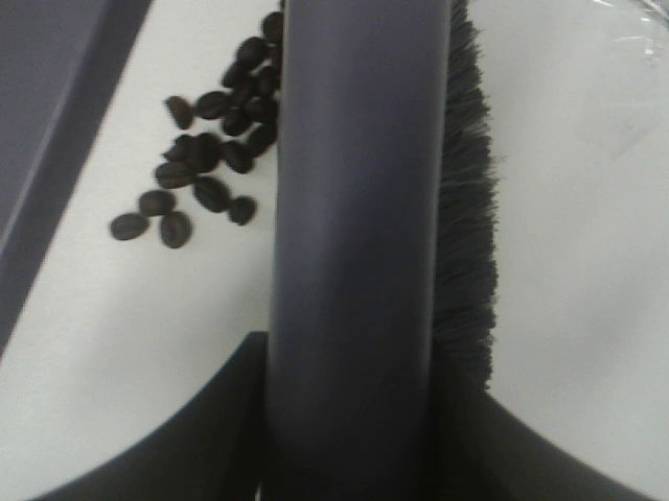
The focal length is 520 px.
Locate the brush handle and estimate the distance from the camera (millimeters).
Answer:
[355, 240], 87 millimeters

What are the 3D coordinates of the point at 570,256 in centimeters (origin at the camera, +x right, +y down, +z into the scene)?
(7.7, 0.8, 17.2)

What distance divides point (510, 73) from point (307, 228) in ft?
0.341

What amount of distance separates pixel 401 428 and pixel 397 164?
45mm

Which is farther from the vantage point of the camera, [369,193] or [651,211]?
[651,211]

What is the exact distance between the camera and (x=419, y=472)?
0.088m

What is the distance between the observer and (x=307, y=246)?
90 millimetres

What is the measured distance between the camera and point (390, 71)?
0.090 m

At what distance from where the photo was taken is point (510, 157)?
164mm

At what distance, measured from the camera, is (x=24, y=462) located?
0.148 meters

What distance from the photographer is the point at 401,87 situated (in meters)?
0.091

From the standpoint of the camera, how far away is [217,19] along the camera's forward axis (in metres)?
0.144

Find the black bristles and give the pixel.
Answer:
[465,230]

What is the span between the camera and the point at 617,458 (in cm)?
18.2

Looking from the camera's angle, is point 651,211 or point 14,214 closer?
point 14,214

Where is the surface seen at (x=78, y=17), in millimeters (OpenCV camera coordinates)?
(-67, -57, 138)

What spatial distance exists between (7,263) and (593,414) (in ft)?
0.614

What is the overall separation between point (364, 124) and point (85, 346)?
0.107m

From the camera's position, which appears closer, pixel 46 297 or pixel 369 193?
pixel 369 193
